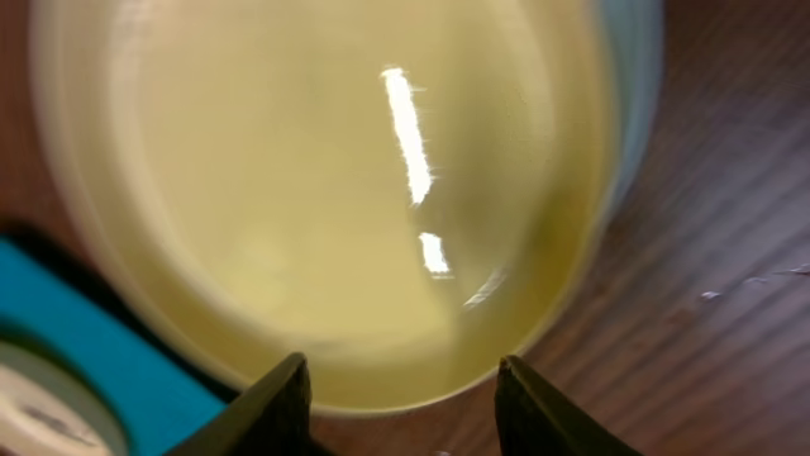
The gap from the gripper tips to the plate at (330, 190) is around 0.090 m.
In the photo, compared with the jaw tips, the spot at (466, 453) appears lower.
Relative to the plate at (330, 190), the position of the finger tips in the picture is lower.
